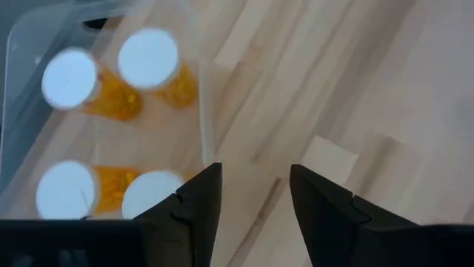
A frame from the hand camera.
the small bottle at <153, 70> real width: 1.5 in
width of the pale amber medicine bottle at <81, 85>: 1.5 in
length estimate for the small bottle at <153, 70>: 2.8 in
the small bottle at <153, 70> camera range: 6.6 in
